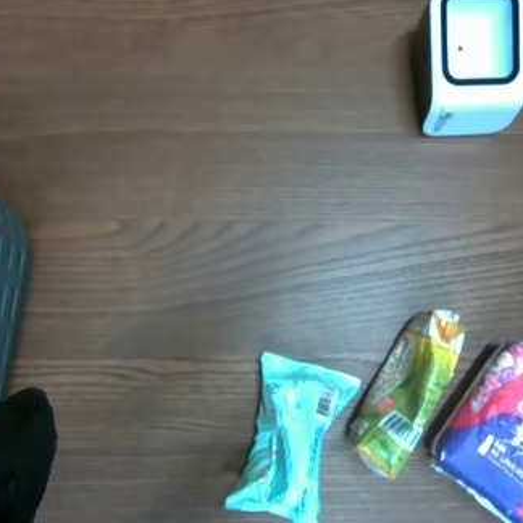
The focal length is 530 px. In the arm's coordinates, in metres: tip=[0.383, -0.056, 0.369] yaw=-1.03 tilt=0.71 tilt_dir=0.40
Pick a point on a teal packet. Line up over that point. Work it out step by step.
Teal packet: pixel (284, 459)
Going straight down, the gripper lands at: (270, 376)
Offset right in the image ≈ 0.013 m
Offset up in the image ≈ -0.064 m
Image right, in the arm's axes = (cos(yaw), sin(yaw)) = (cos(-1.03), sin(-1.03)) = (0.515, -0.857)
Image up, in the arm's axes = (-sin(yaw), cos(yaw)) = (0.857, 0.515)
Move = offset right · image right + offset up · image up = 0.013 · (0.515, -0.857) + (-0.064) · (0.857, 0.515) = (-0.048, -0.044) m
Goal = tip + move = (0.383, -0.056) + (-0.048, -0.044) = (0.335, -0.100) m
Length of the move = √((-0.048)² + (-0.044)²) = 0.065 m
Lined up already (within 0.02 m)? 0.065 ≥ 0.02, so no
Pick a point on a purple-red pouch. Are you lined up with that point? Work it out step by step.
Purple-red pouch: pixel (502, 457)
Going straight down, the gripper lands at: (270, 376)
Offset right in the image ≈ 0.179 m
Offset up in the image ≈ -0.059 m
Image right, in the arm's axes = (cos(yaw), sin(yaw)) = (cos(-1.03), sin(-1.03)) = (0.515, -0.857)
Image up, in the arm's axes = (-sin(yaw), cos(yaw)) = (0.857, 0.515)
Move = offset right · image right + offset up · image up = 0.179 · (0.515, -0.857) + (-0.059) · (0.857, 0.515) = (0.042, -0.184) m
Goal = tip + move = (0.383, -0.056) + (0.042, -0.184) = (0.425, -0.240) m
Length of the move = √(0.042² + (-0.184)²) = 0.189 m
Lined up (within 0.02 m)? 0.189 ≥ 0.02, so no
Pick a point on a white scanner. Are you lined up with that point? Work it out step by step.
White scanner: pixel (476, 60)
Going straight down, the gripper lands at: (270, 376)
Offset right in the image ≈ 0.173 m
Offset up in the image ≈ 0.275 m
Image right, in the arm's axes = (cos(yaw), sin(yaw)) = (cos(-1.03), sin(-1.03)) = (0.515, -0.857)
Image up, in the arm's axes = (-sin(yaw), cos(yaw)) = (0.857, 0.515)
Move = offset right · image right + offset up · image up = 0.173 · (0.515, -0.857) + 0.275 · (0.857, 0.515) = (0.325, -0.007) m
Goal = tip + move = (0.383, -0.056) + (0.325, -0.007) = (0.708, -0.063) m
Length of the move = √(0.325² + (-0.007)²) = 0.325 m
Lined up (within 0.02 m)? 0.325 ≥ 0.02, so no
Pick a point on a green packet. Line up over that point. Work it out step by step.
Green packet: pixel (407, 415)
Going straight down, the gripper lands at: (270, 376)
Offset right in the image ≈ 0.105 m
Offset up in the image ≈ -0.028 m
Image right, in the arm's axes = (cos(yaw), sin(yaw)) = (cos(-1.03), sin(-1.03)) = (0.515, -0.857)
Image up, in the arm's axes = (-sin(yaw), cos(yaw)) = (0.857, 0.515)
Move = offset right · image right + offset up · image up = 0.105 · (0.515, -0.857) + (-0.028) · (0.857, 0.515) = (0.030, -0.104) m
Goal = tip + move = (0.383, -0.056) + (0.030, -0.104) = (0.413, -0.160) m
Length of the move = √(0.030² + (-0.104)²) = 0.108 m
Lined up already (within 0.02 m)? 0.108 ≥ 0.02, so no
